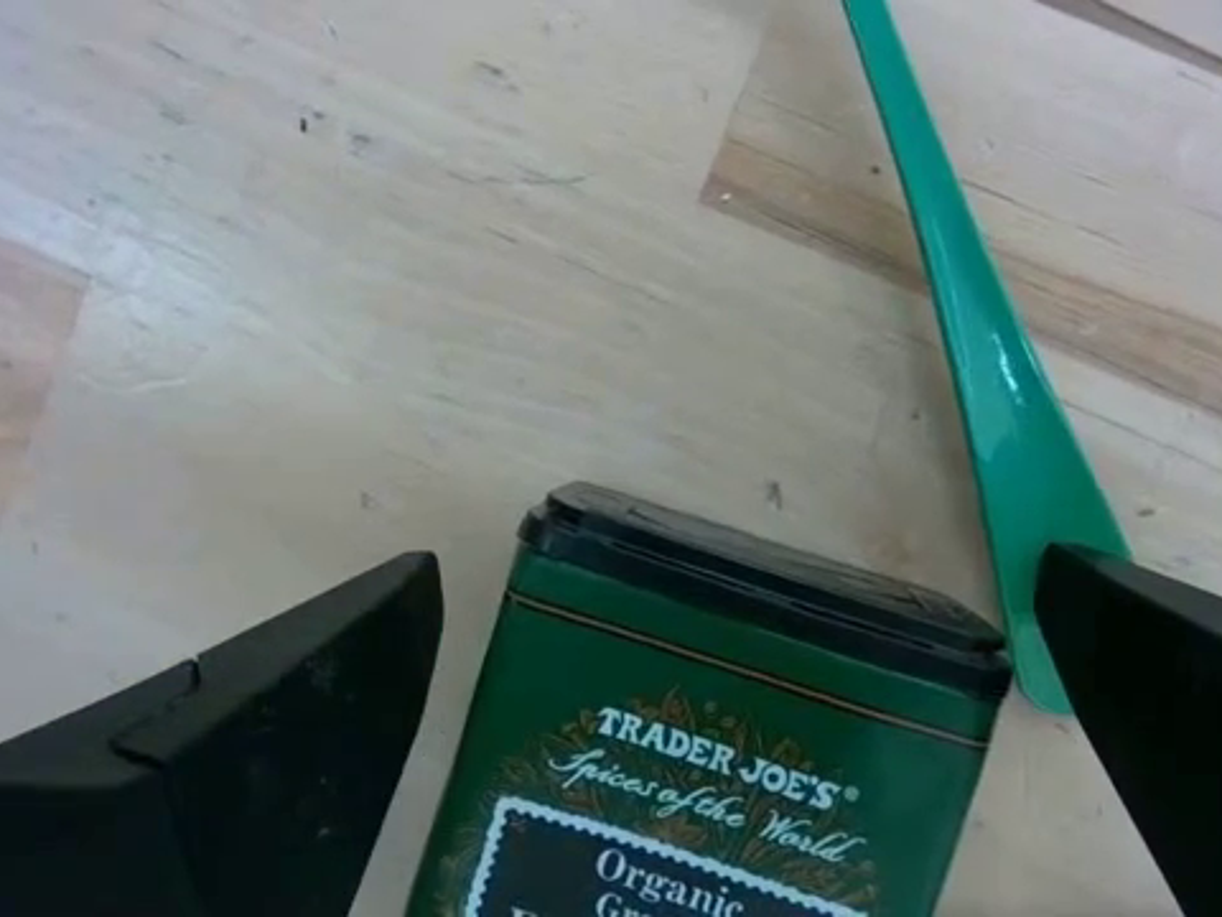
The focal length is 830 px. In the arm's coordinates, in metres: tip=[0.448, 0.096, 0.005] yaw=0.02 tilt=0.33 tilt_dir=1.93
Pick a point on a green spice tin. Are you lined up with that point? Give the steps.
Green spice tin: pixel (726, 750)
Going straight down, the gripper lands at: (763, 596)
Error right in the picture ≈ -0.003 m
Error up in the picture ≈ -0.012 m
Picture right, in the arm's axes = (cos(yaw), sin(yaw)) = (cos(0.02), sin(0.02)) = (1.000, 0.020)
Picture up, in the arm's axes = (-sin(yaw), cos(yaw)) = (-0.020, 1.000)
Move = error right * picture right + error up * picture up = -0.003 * (1.000, 0.020) + (-0.012) * (-0.020, 1.000) = (-0.003, -0.012) m
Goal = tip + move = (0.448, 0.096) + (-0.003, -0.012) = (0.445, 0.084) m
Length of the move = sqrt((-0.003)^2 + (-0.012)^2) = 0.012 m
Lined up (within 0.02 m)? 0.012 < 0.02, so yes
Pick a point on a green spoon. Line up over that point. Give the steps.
Green spoon: pixel (989, 383)
Going straight down, the gripper lands at: (763, 596)
Error right in the picture ≈ 0.031 m
Error up in the picture ≈ 0.028 m
Picture right, in the arm's axes = (cos(yaw), sin(yaw)) = (cos(0.02), sin(0.02)) = (1.000, 0.020)
Picture up, in the arm's axes = (-sin(yaw), cos(yaw)) = (-0.020, 1.000)
Move = error right * picture right + error up * picture up = 0.031 * (1.000, 0.020) + 0.028 * (-0.020, 1.000) = (0.030, 0.029) m
Goal = tip + move = (0.448, 0.096) + (0.030, 0.029) = (0.478, 0.125) m
Length of the move = sqrt(0.030^2 + 0.029^2) = 0.042 m
Lined up already (within 0.02 m)? 0.042 >= 0.02, so no
